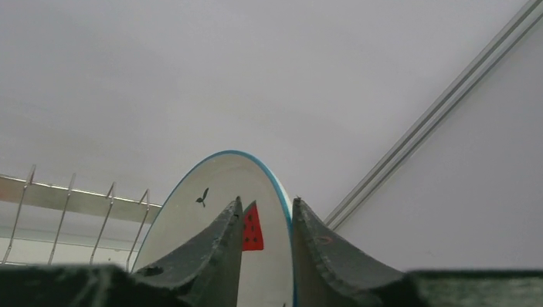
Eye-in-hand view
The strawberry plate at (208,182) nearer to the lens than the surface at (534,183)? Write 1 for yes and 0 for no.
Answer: 1
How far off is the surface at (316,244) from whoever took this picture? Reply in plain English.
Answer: The depth is 91 millimeters.
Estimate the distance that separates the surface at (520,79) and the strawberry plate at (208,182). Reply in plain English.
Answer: 602 millimeters
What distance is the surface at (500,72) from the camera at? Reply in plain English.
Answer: It's 607 millimeters away.
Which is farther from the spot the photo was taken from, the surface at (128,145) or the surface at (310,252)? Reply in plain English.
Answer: The surface at (128,145) is further.
